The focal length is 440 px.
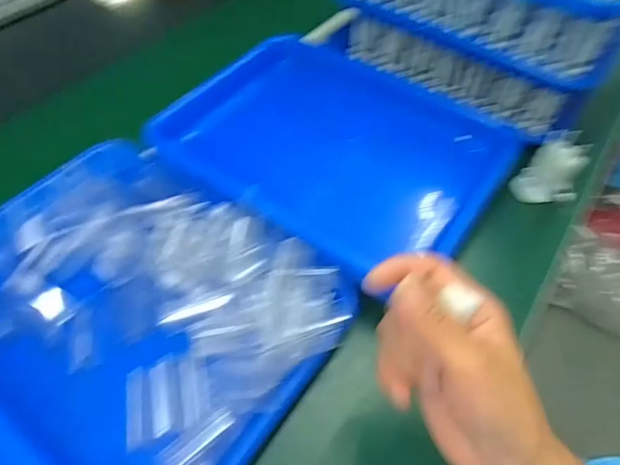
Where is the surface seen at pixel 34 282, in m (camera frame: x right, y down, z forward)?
(-0.240, 0.044, 0.385)

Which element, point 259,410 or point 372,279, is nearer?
point 372,279

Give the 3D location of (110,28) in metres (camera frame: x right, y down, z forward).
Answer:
(-1.100, -1.127, 2.430)

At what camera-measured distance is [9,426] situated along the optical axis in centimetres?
32.2

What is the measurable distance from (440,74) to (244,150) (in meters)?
0.27

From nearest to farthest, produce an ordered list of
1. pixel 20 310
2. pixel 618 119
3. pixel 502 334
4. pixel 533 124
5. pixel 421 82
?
pixel 502 334
pixel 20 310
pixel 533 124
pixel 421 82
pixel 618 119

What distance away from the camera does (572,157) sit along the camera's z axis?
1.471 ft

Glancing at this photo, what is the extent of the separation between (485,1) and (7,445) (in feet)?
1.94

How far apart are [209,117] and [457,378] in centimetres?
37.7

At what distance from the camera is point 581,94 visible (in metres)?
1.12

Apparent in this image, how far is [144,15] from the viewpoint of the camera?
8.264ft

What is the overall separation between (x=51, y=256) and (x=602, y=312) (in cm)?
135.5

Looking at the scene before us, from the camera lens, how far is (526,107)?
517 mm

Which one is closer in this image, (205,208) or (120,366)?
(120,366)

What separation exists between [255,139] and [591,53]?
355 mm

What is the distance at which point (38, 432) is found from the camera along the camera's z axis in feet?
1.06

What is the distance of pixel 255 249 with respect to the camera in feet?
1.24

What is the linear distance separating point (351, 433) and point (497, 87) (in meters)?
0.42

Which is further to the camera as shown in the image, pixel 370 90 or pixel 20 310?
pixel 370 90

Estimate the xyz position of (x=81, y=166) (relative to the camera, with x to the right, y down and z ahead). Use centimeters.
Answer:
(-23.8, -6.9, 45.9)

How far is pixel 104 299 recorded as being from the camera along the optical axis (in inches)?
14.75

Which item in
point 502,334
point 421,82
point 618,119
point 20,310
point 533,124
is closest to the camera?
point 502,334

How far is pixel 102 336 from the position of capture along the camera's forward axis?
361mm
